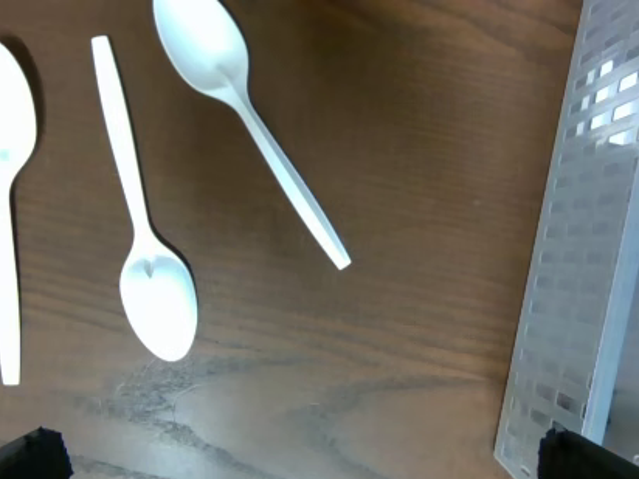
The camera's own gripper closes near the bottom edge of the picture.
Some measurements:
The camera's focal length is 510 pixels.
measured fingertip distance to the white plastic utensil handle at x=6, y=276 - 22 centimetres.
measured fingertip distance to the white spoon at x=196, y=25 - 23 centimetres.
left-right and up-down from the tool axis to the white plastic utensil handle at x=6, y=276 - Left: 15 centimetres and down: 4 centimetres.
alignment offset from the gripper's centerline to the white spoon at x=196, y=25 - Left: 5 centimetres and up: 8 centimetres.
